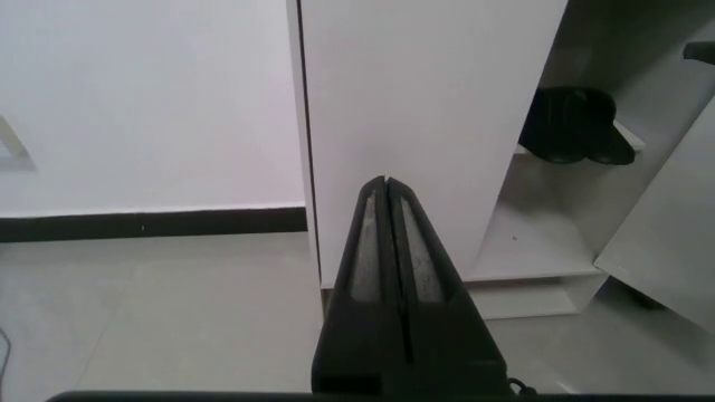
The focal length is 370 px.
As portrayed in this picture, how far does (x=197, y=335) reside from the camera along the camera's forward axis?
27.69 inches

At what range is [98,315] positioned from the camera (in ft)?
2.38

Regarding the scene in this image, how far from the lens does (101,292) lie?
0.76 metres

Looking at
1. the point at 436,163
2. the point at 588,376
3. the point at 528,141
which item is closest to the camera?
the point at 436,163

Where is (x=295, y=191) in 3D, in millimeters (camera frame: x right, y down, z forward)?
(-137, -34, 817)

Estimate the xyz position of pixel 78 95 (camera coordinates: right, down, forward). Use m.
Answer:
(-0.505, -0.203, 0.654)

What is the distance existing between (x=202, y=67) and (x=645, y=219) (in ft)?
2.58

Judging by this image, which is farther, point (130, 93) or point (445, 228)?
point (130, 93)

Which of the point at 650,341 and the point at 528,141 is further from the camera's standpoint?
the point at 650,341

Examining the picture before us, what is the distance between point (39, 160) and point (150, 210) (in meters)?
0.22

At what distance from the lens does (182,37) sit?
609mm

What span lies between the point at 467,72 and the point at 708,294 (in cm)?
50.8

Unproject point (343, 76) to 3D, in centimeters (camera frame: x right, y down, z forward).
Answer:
(-1.4, -13.6, 38.0)

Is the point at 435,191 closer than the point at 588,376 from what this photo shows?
Yes

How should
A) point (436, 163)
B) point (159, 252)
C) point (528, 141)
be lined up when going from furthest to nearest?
point (159, 252), point (528, 141), point (436, 163)

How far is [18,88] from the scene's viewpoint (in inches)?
25.23

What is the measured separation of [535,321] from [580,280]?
0.12m

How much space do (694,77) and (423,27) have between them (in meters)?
0.42

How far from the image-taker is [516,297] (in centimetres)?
78.6

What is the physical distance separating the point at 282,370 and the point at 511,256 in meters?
0.47

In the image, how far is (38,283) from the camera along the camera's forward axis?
2.530 ft

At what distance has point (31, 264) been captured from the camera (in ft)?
2.62

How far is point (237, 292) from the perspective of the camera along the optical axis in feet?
2.52
